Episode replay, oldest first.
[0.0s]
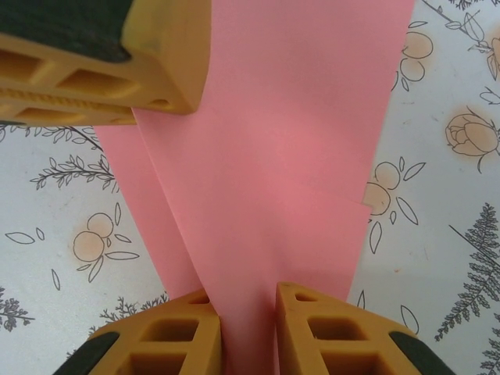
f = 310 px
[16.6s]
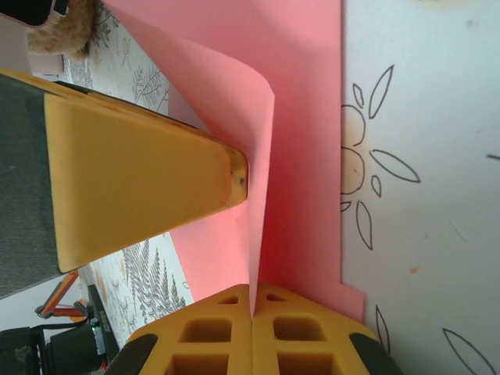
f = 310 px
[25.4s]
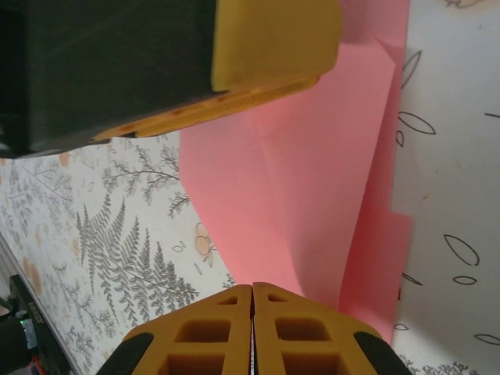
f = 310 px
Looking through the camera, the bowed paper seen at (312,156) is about 106 mm away.
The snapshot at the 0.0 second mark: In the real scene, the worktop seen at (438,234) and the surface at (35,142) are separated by 140 mm, point to point.
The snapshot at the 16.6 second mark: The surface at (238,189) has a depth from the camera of 85 mm.
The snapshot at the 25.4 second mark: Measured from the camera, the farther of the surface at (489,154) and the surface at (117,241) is the surface at (117,241).
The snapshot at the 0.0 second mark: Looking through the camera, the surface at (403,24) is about 115 mm away.
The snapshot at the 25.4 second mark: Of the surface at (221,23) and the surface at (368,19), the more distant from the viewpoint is the surface at (368,19).
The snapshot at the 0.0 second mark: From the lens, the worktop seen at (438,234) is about 104 mm away.
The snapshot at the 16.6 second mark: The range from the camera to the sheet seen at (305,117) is 75 mm.
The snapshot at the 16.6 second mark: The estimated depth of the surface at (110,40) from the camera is 213 mm.
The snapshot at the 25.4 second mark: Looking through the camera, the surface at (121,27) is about 50 mm away.
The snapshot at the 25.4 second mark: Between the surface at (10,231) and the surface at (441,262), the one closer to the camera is the surface at (441,262).
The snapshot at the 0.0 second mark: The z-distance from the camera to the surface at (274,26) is 112 mm.
